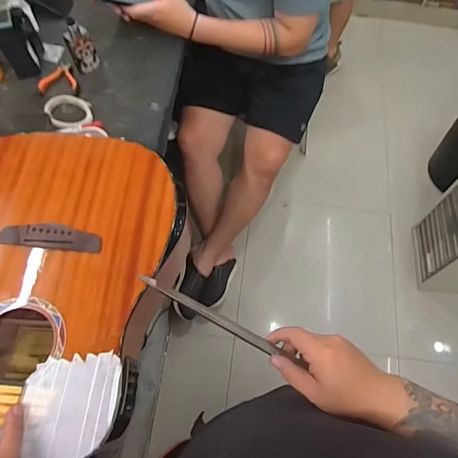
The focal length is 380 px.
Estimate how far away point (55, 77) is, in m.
0.86
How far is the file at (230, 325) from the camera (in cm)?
42.9
